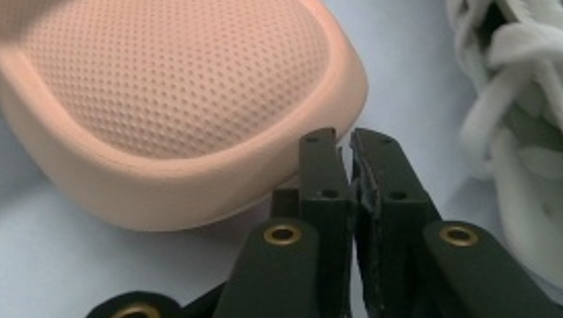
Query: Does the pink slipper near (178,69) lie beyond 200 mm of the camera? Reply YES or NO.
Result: NO
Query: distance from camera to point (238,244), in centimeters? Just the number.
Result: 13.6
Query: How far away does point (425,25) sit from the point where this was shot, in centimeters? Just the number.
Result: 18.5
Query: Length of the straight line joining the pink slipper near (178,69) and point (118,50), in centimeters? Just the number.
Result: 1.4
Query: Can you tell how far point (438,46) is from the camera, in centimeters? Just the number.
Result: 17.9
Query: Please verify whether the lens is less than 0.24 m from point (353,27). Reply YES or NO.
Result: YES
